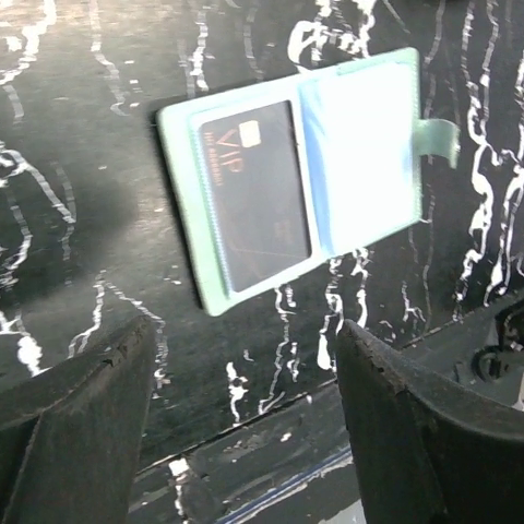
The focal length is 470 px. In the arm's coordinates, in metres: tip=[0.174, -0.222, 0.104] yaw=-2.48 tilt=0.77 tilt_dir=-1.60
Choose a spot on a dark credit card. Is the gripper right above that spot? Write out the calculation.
Dark credit card: at (248, 139)
Going straight down, the gripper lands at: (145, 253)
Error right in the picture ~ 0.049 m
Error up in the picture ~ 0.052 m
Picture right, in the arm's axes = (cos(yaw), sin(yaw)) = (cos(-2.48), sin(-2.48)) = (-0.789, -0.614)
Picture up, in the arm's axes = (-sin(yaw), cos(yaw)) = (0.614, -0.789)
Move = error right * picture right + error up * picture up = 0.049 * (-0.789, -0.614) + 0.052 * (0.614, -0.789) = (-0.007, -0.071) m
New position = tip + move = (0.174, -0.222) + (-0.007, -0.071) = (0.167, -0.293) m
Length of the move = sqrt((-0.007)**2 + (-0.071)**2) = 0.071 m
Lined up (within 0.02 m)? 0.071 >= 0.02, so no
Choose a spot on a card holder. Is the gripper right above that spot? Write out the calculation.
Card holder: at (293, 150)
Going straight down, the gripper lands at: (145, 253)
Error right in the picture ~ 0.076 m
Error up in the picture ~ 0.045 m
Picture right, in the arm's axes = (cos(yaw), sin(yaw)) = (cos(-2.48), sin(-2.48)) = (-0.789, -0.614)
Picture up, in the arm's axes = (-sin(yaw), cos(yaw)) = (0.614, -0.789)
Move = error right * picture right + error up * picture up = 0.076 * (-0.789, -0.614) + 0.045 * (0.614, -0.789) = (-0.032, -0.082) m
New position = tip + move = (0.174, -0.222) + (-0.032, -0.082) = (0.142, -0.304) m
Length of the move = sqrt((-0.032)**2 + (-0.082)**2) = 0.088 m
Lined up (within 0.02 m)? 0.088 >= 0.02, so no
